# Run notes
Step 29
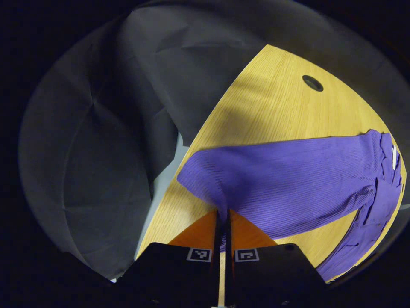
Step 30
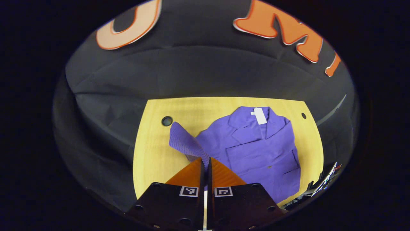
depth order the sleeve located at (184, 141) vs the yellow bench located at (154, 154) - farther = The yellow bench
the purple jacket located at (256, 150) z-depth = 38.6 centimetres
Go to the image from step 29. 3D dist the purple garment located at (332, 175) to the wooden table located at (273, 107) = 15.7 centimetres
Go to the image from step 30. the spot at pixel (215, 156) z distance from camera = 39.3 centimetres
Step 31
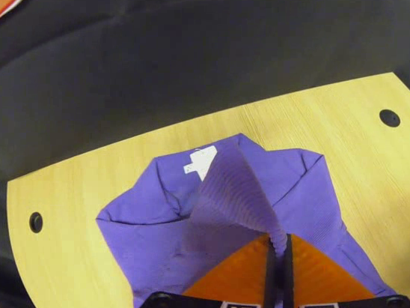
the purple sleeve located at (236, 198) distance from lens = 18.1 centimetres
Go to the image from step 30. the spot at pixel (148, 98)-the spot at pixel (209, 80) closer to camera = The spot at pixel (209, 80)
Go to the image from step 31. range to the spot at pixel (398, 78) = 46.6 centimetres
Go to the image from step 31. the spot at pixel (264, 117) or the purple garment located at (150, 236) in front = The purple garment located at (150, 236)
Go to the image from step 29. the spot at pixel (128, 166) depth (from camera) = 48.2 centimetres
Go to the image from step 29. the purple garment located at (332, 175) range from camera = 13.9 centimetres
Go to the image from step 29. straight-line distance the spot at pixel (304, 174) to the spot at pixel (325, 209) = 7.6 centimetres
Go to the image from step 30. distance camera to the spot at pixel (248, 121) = 48.9 centimetres
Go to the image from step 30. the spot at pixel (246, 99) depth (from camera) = 55.8 centimetres
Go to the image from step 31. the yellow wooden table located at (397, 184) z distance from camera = 34.4 centimetres
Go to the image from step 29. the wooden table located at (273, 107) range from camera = 18.6 centimetres
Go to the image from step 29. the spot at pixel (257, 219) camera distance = 13.5 centimetres
